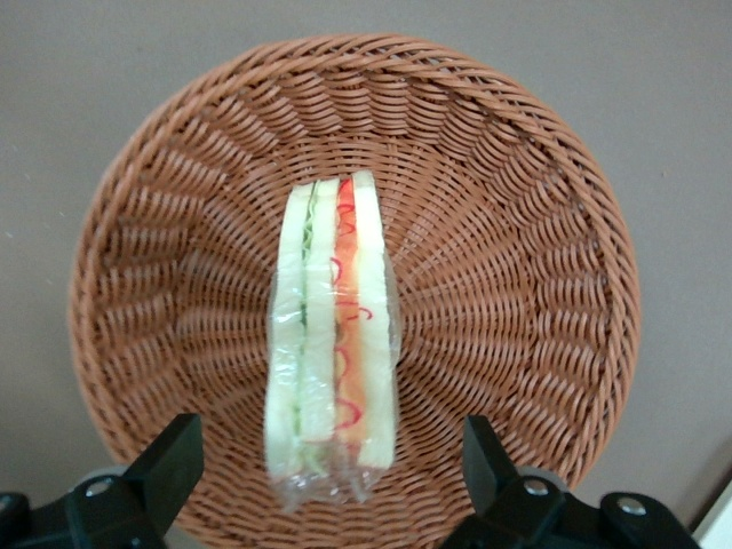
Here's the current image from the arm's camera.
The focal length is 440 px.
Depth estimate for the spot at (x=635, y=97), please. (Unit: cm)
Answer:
26.3 centimeters
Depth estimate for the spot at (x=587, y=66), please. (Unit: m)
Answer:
0.260 meters
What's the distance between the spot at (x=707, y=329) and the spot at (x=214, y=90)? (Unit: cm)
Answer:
32.4 centimeters
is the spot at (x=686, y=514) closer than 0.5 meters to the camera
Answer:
Yes
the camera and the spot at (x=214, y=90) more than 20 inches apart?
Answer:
No
